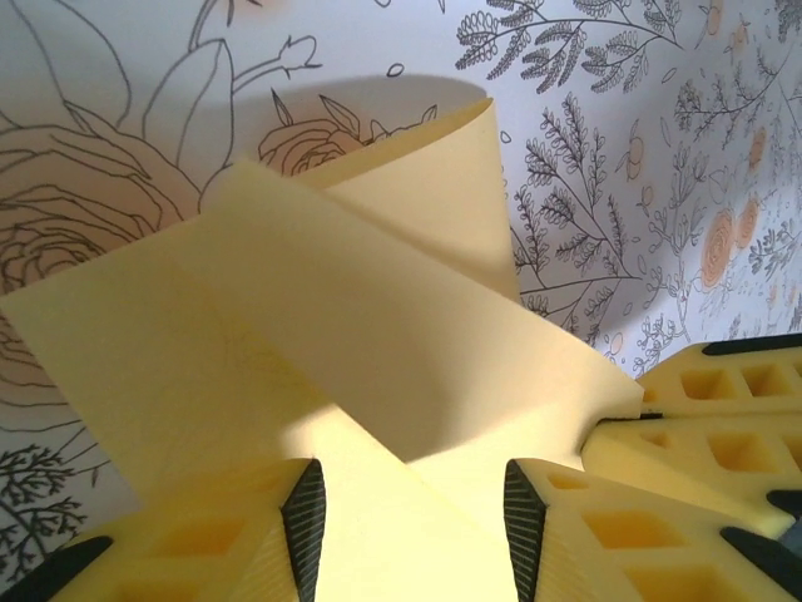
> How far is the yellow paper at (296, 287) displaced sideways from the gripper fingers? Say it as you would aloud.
Left by two centimetres
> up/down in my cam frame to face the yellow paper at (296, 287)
Up
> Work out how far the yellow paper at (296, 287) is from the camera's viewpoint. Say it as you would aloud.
Eight centimetres
